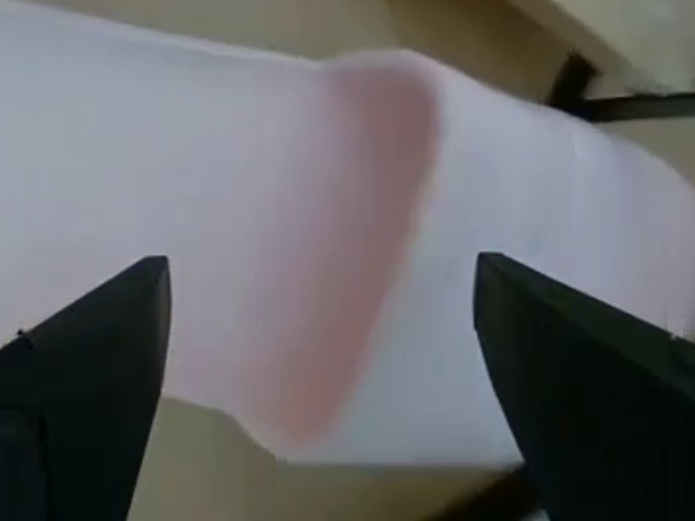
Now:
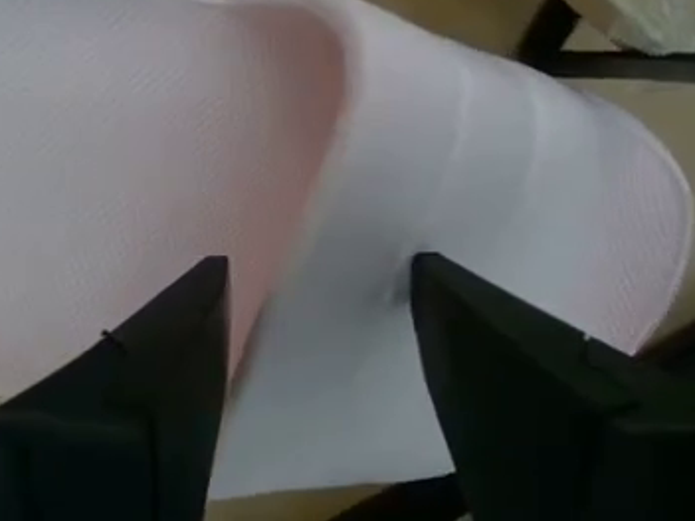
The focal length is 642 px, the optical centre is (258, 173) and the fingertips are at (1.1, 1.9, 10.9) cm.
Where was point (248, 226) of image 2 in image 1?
[353, 252]
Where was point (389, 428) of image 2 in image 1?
[471, 407]
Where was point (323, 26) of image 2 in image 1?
[411, 84]
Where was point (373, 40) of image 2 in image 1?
[451, 93]
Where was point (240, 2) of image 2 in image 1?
[329, 68]
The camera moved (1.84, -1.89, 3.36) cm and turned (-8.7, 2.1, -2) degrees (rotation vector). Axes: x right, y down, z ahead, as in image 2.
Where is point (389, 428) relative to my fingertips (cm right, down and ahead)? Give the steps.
Match in image 1: (471, 407)
Lens distortion: small
Corrected for the turn = (471, 407) rotated by (8.7, -2.1, 2) degrees = (431, 306)
Disparity in y = 306 - 428 = -122 px
Pixels from centre = 306 - 173 = 133 px
Depth = (focal length × move down - pixels from centre × move ahead) / disparity = (642 × (-1.89) - 133 × 3.36) / (-122) = (-1213.38 - 446.88) / (-122) = -1660.26 / (-122) = 13.6 cm
Right of the camera = (x - centre x) × depth / focal length = (389 - 258) × 13.6 / 642 = 2.8 cm
Down from the camera = (y - centre y) × depth / focal length = (428 - 173) × 13.6 / 642 = 5.4 cm
From the fingertips = (right, down, depth) - fingertips = (2.8, 5.4, 13.6) - (1.1, 1.9, 10.9) = (1.7, 3.5, 2.7) cm
If I closed now, would that point be between the fingertips? no
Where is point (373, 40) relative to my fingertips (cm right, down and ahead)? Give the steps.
Match in image 1: (451, 93)
Lens distortion: small
Corrected for the turn = (451, 93) rotated by (8.7, -2.1, 2) degrees = (435, -1)
Disparity in x = 435 - 373 = 62 px
Pixels from centre = 435 - 258 = 177 px
Depth = (focal length × move right - pixels from centre × move ahead) / disparity = (642 × 1.84 - 177 × 3.36) / 62 = (1181.28 - 594.72) / 62 = 586.56 / 62 = 9.5 cm
Right of the camera = (x - centre x) × depth / focal length = (373 - 258) × 9.5 / 642 = 1.7 cm
Down from the camera = (y - centre y) × depth / focal length = (40 - 173) × 9.5 / 642 = -2.0 cm
From the fingertips = (right, down, depth) - fingertips = (1.7, -2.0, 9.5) - (1.1, 1.9, 10.9) = (0.6, -3.9, -1.4) cm
If I closed now, would that point be between the fingertips? no
